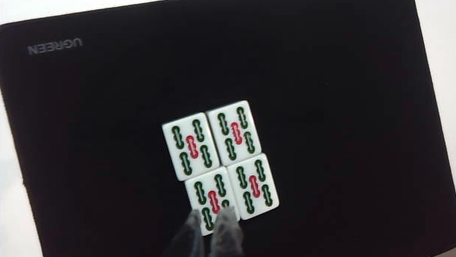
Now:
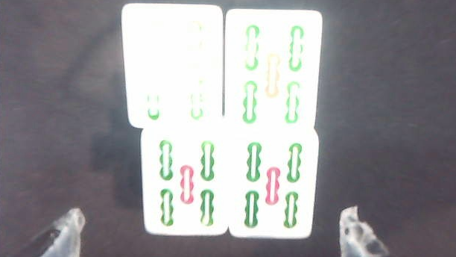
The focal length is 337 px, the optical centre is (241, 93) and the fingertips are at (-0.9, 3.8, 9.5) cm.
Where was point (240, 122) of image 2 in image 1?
[229, 160]
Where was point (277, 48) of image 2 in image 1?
[234, 120]
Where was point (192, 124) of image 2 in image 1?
[207, 169]
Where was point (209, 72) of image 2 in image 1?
[208, 141]
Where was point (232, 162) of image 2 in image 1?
[232, 181]
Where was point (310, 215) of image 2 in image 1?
[276, 194]
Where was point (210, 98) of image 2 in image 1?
[212, 153]
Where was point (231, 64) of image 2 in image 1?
[216, 134]
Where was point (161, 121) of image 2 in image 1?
[193, 173]
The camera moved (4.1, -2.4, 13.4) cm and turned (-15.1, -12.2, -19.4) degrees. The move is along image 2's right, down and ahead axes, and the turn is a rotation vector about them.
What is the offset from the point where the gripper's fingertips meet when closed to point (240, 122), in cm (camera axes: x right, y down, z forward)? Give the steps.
Match in image 1: (229, 160)
Lens distortion: small
With the camera's turn undone = (229, 160) rotated by (15.1, 12.2, 19.4) degrees = (293, 76)
Disparity in x = 293 - 240 = 53 px
Pixels from centre = 293 - 241 = 52 px
Depth = (focal length · move right - pixels from centre · move ahead) / disparity = (337 · 4.1 - 52 · 13.4) / 53 = (1381.7 - 696.8) / 53 = 684.9 / 53 = 12.9 cm
Right of the camera = (x - centre x) · depth / focal length = (240 - 241) · 12.9 / 337 = 0.0 cm
Down from the camera = (y - centre y) · depth / focal length = (122 - 93) · 12.9 / 337 = 1.1 cm
From the fingertips = (right, down, depth) - fingertips = (0.0, 1.1, 12.9) - (-0.9, 3.8, 9.5) = (0.9, -2.7, 3.4) cm
Between the fingers? no
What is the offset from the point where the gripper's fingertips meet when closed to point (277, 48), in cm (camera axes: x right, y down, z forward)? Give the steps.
Match in image 1: (234, 120)
Lens distortion: small
With the camera's turn undone = (234, 120) rotated by (15.1, 12.2, 19.4) degrees = (312, 40)
Disparity in x = 312 - 277 = 35 px
Pixels from centre = 312 - 241 = 71 px
Depth = (focal length · move right - pixels from centre · move ahead) / disparity = (337 · 4.1 - 71 · 13.4) / 35 = (1381.7 - 951.4) / 35 = 430.3 / 35 = 12.3 cm
Right of the camera = (x - centre x) · depth / focal length = (277 - 241) · 12.3 / 337 = 1.3 cm
Down from the camera = (y - centre y) · depth / focal length = (48 - 93) · 12.3 / 337 = -1.6 cm
From the fingertips = (right, down, depth) - fingertips = (1.3, -1.6, 12.3) - (-0.9, 3.8, 9.5) = (2.2, -5.4, 2.8) cm
Between the fingers? no
